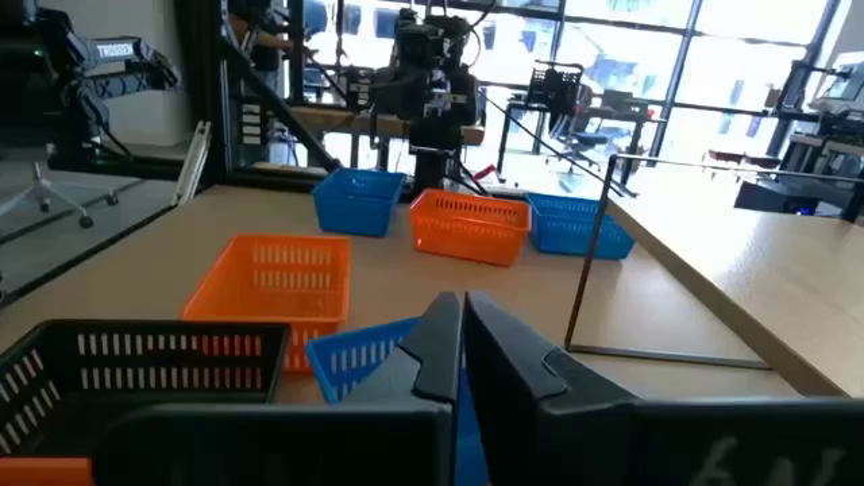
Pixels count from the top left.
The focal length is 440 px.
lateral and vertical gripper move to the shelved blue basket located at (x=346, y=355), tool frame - 2.9 in left, 5.2 in down
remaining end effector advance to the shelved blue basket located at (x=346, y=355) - 6.9 in
